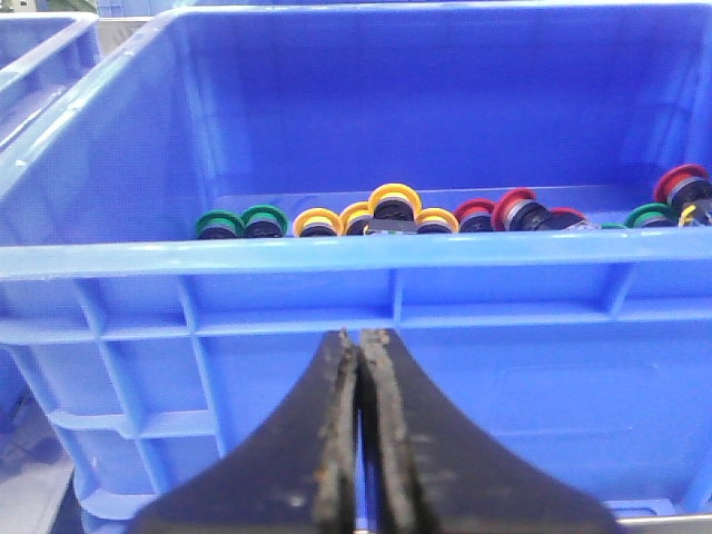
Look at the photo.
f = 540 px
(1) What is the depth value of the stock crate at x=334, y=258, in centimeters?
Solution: 16.4 cm
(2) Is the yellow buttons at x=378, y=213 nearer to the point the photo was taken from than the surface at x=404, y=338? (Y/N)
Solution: N
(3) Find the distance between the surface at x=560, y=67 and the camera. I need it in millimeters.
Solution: 441 mm
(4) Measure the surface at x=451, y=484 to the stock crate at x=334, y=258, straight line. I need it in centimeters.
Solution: 10.6 cm
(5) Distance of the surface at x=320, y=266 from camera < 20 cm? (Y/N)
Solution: Y
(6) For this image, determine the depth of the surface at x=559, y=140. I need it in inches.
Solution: 18.8 in
